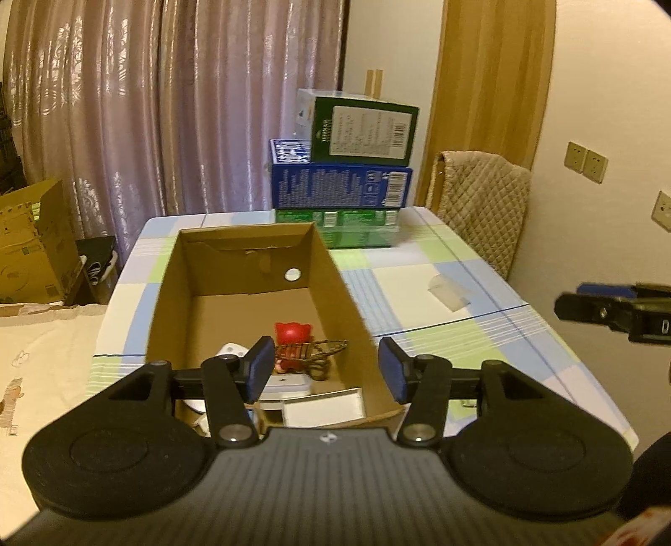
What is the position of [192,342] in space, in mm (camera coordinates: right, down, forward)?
(-199, 111, 419)

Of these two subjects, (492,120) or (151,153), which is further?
(151,153)

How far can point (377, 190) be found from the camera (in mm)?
612

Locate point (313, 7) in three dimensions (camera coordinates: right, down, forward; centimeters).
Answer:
(-7.6, -124.9, 113.0)

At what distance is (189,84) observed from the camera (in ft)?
3.828

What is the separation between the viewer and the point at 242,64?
47.63 inches

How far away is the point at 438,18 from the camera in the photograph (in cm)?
62.1

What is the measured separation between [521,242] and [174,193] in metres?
1.594

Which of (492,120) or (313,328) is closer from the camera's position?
(313,328)

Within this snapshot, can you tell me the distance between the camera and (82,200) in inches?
51.23

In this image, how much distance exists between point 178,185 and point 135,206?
0.989ft

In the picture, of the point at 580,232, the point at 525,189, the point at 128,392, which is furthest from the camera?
the point at 525,189

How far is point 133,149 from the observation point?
127.2cm

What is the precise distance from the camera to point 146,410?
0.060 metres

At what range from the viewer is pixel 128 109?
114.8cm

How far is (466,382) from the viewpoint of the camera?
0.087 meters

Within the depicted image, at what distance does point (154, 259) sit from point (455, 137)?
2.790 ft

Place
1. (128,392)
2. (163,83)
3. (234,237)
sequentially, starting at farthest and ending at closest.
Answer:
(163,83) → (234,237) → (128,392)

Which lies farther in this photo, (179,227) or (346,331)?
(179,227)

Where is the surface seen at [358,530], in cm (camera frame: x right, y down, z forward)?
(0.5, 4.1, 3.6)

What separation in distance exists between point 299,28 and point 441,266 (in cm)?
128.9

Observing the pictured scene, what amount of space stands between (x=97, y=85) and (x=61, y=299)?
3.355 ft

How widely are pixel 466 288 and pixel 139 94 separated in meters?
1.563
